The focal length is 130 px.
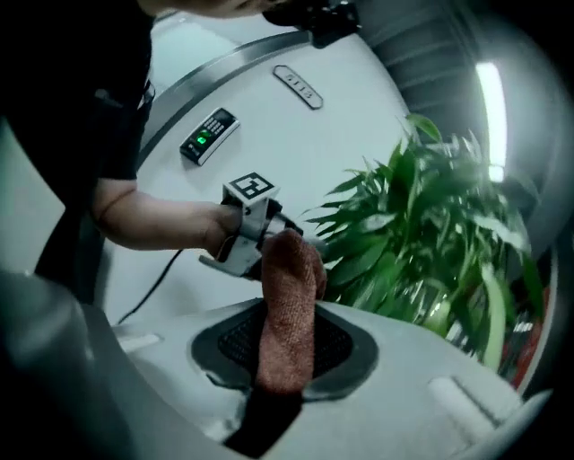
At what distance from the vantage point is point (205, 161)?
13.49 inches

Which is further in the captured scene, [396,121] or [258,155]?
[396,121]

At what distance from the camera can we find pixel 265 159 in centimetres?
41.6

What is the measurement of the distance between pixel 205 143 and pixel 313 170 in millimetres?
380

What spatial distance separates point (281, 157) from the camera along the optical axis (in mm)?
437

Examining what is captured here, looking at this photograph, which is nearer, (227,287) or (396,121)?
(227,287)

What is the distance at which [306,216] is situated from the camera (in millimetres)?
522

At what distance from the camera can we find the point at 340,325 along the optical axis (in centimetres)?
6.3

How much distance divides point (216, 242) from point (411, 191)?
0.387 meters

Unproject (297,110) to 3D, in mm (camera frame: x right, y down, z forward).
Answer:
(32, -466, 425)

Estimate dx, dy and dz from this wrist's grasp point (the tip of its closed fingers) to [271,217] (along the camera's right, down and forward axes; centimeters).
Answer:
(-1.9, -7.1, 8.8)

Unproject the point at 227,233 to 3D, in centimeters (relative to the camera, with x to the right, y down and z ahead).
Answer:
(-8.7, 0.4, 18.0)

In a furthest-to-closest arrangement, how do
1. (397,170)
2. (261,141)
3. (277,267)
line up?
(261,141), (397,170), (277,267)

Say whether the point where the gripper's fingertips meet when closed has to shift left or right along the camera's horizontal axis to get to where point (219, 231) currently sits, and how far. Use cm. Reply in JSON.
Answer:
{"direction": "left", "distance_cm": 9.0}

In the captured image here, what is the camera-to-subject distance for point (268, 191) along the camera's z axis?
19.5 cm

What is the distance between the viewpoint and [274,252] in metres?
0.098

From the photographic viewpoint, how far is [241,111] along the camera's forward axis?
0.351 meters

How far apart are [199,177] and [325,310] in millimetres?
443

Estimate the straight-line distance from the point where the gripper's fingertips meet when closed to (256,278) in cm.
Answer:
11.3

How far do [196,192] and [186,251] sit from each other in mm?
179

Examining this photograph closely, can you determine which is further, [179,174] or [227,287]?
[227,287]

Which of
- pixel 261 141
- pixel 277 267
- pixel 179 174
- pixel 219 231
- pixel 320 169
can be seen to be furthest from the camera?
pixel 320 169

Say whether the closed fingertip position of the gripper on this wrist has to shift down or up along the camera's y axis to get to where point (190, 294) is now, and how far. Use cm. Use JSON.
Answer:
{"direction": "down", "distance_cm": 16.1}

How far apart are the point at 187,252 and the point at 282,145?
469 mm

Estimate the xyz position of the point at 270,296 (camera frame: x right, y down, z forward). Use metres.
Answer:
(-0.012, 0.043, 0.082)

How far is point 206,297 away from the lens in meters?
0.394

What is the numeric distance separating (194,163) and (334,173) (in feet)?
1.716
